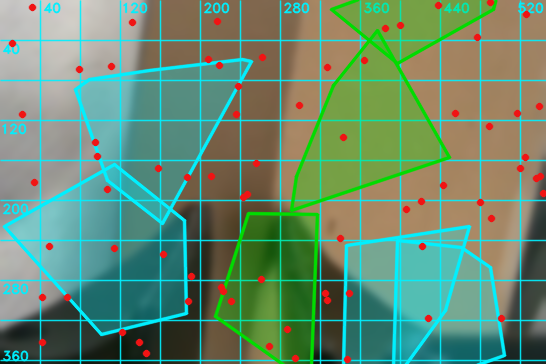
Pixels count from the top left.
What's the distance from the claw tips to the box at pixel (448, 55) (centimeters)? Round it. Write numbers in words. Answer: nine centimetres
